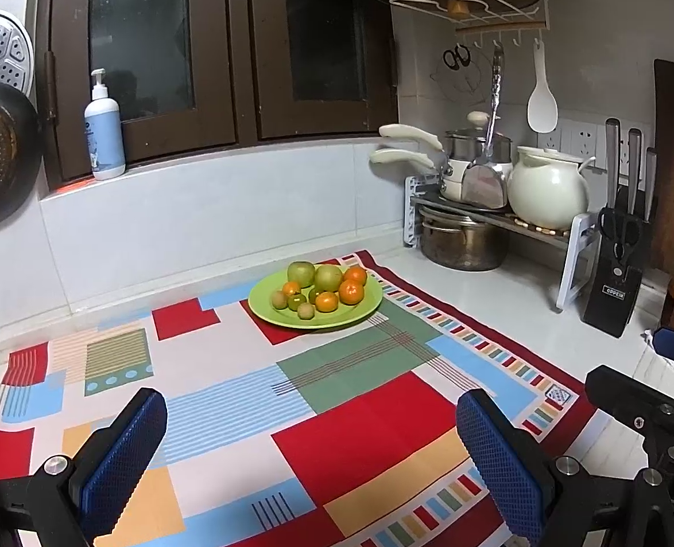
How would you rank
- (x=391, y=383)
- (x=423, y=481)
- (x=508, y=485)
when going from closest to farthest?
1. (x=508, y=485)
2. (x=423, y=481)
3. (x=391, y=383)

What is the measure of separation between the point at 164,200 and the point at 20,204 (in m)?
0.252

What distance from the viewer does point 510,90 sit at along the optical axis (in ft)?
2.078

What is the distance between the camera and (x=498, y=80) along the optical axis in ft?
1.869

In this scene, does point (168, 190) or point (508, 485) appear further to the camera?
point (168, 190)

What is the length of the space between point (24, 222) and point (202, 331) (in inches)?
13.99

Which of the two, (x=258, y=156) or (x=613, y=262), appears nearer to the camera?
(x=613, y=262)

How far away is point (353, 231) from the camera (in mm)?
755

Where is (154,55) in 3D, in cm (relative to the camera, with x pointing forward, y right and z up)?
(48.4, -31.8, 40.0)

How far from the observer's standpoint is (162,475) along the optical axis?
0.882ft

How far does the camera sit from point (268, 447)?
0.315 metres

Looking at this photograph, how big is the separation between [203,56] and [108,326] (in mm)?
511

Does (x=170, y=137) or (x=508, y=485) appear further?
(x=170, y=137)

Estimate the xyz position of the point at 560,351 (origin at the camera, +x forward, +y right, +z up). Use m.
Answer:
(0.434, 0.329, -0.108)

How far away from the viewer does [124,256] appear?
0.512 metres

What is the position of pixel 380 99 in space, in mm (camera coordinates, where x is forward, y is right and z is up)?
(757, 108, 411)

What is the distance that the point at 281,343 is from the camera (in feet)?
1.584

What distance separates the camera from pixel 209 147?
596mm

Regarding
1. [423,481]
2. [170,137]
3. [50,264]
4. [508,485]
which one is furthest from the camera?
[170,137]

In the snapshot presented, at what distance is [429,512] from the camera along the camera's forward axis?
24.1 cm

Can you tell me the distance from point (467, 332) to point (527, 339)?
9.8 centimetres

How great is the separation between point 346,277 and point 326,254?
0.444 feet

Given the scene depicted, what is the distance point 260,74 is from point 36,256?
1.712ft
